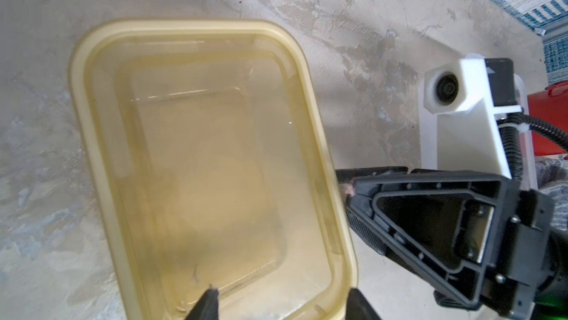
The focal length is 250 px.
Projected onto the approach axis, the distance from the fingertips to the amber-yellow lunch box located at 208,171 comes to 9.9 cm.
The TCP must translate sideways to align with the amber-yellow lunch box located at 208,171, by 5.5 cm left.
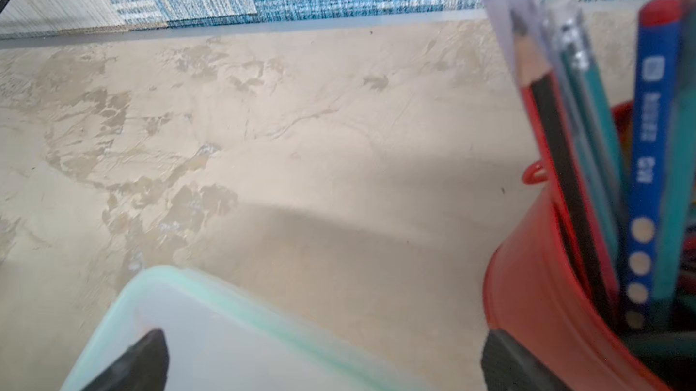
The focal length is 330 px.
Projected onto the approach axis, the distance from the fingertips to the red pencil cup located at 573,333 comes to 0.6 cm.
The TCP must translate sideways to align with the red pencil cup located at 573,333, by 7.4 cm right.
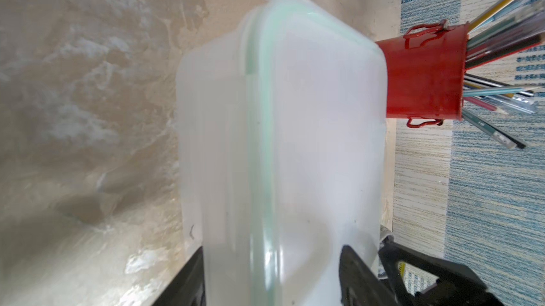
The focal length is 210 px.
Projected onto the approach axis, the distance from the fingertips to the red cup located at 425,74 comes to 14.9 cm.
The TCP must translate sideways to align with the red cup located at 425,74, by 14.6 cm right.
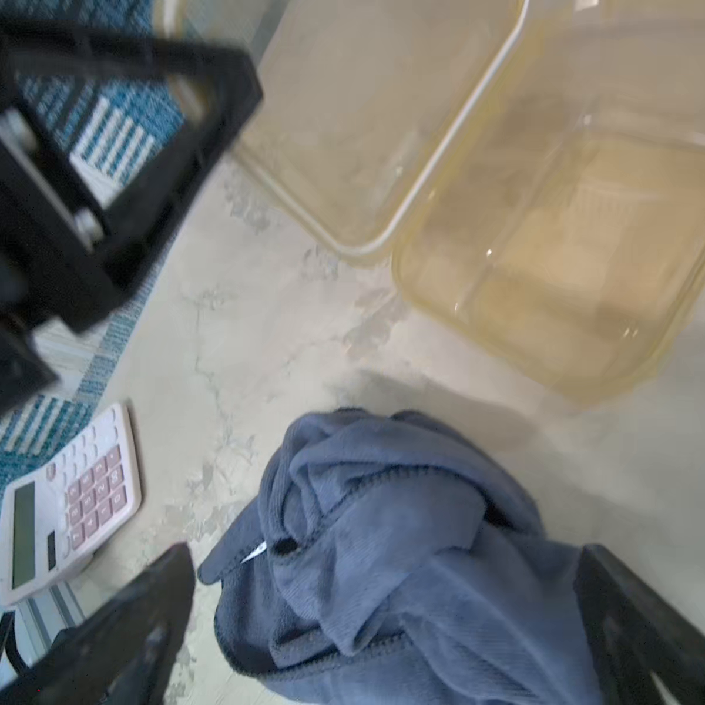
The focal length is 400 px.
Projected onto the approach axis, the distance from the fingertips to the bunched blue cloth located at 409,489 comes to 5.9 cm.
The TCP must translate sideways to align with the bunched blue cloth located at 409,489, by 0.8 cm right.
